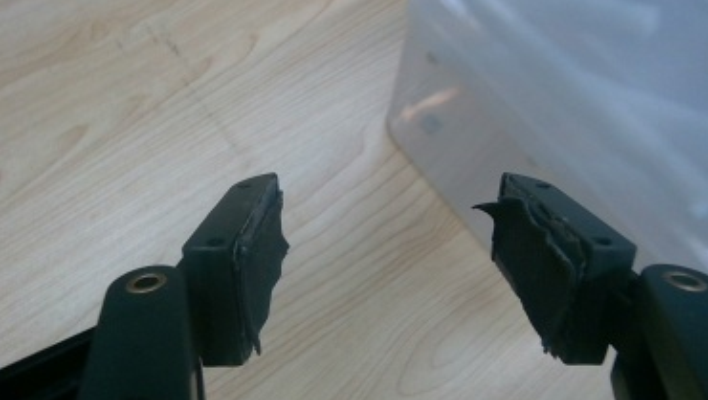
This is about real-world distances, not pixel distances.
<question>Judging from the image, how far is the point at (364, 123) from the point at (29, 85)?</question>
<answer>0.202 m</answer>
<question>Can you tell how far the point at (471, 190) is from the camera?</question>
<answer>0.230 m</answer>
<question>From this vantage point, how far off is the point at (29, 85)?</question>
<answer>0.251 m</answer>
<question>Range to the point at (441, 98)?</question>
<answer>0.198 m</answer>
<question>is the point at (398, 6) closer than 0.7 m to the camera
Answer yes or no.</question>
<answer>yes</answer>
